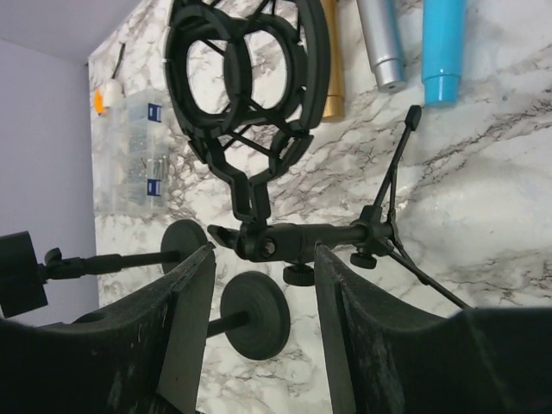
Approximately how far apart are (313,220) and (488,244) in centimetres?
17.1

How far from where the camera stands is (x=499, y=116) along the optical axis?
0.269 metres

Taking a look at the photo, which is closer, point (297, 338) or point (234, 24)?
point (234, 24)

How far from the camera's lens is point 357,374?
71 millimetres

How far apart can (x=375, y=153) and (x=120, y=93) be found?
53.8 cm

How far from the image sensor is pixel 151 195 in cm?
52.6

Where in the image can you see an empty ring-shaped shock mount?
(249,168)

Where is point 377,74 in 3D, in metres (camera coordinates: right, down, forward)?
(0.091, -0.124, 0.311)

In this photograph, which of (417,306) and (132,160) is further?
(132,160)

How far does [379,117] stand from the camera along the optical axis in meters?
0.333

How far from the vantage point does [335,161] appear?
14.28 inches

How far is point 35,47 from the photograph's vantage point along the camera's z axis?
73.6 cm

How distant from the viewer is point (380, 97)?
332 mm

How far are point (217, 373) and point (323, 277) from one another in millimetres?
433

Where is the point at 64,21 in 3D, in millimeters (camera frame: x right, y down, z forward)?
(-429, -374, 670)

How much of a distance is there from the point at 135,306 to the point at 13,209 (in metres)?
0.773

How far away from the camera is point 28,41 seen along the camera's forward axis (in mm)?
719

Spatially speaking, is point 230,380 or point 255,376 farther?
point 230,380
